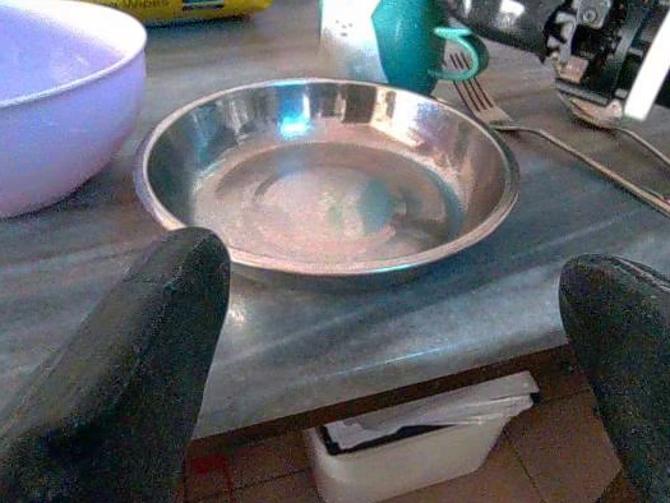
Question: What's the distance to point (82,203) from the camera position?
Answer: 22.4 centimetres

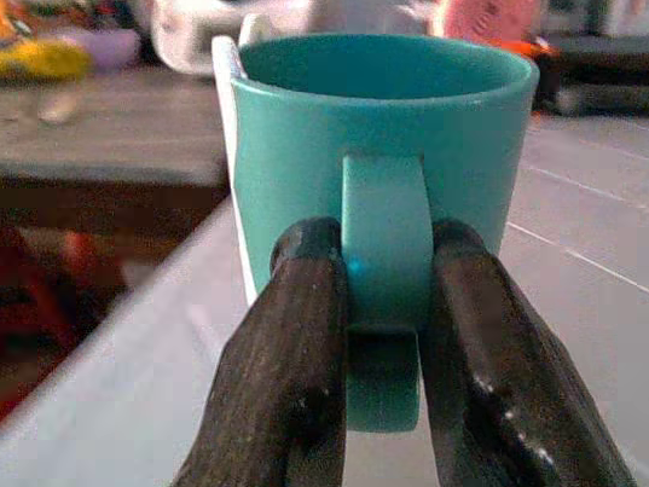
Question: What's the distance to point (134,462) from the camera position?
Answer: 17.2 centimetres

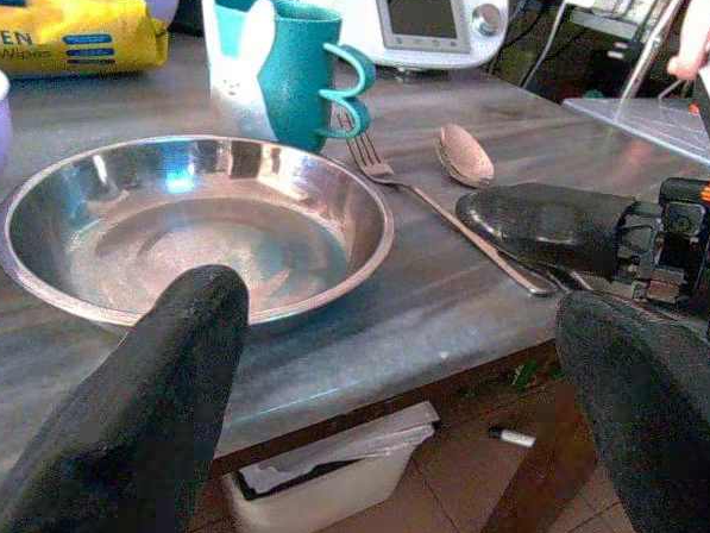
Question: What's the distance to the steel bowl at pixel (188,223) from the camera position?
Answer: 23.7 centimetres

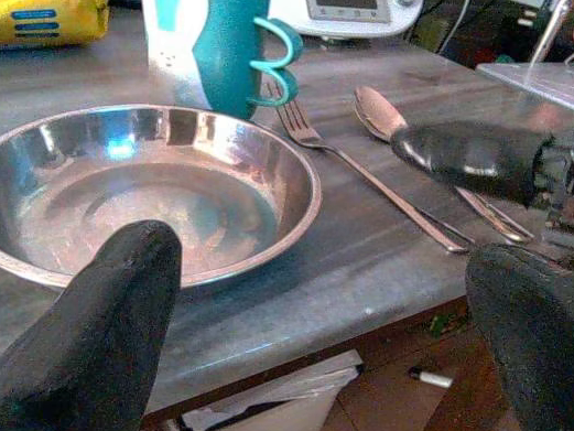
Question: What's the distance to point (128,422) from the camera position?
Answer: 7.2 centimetres

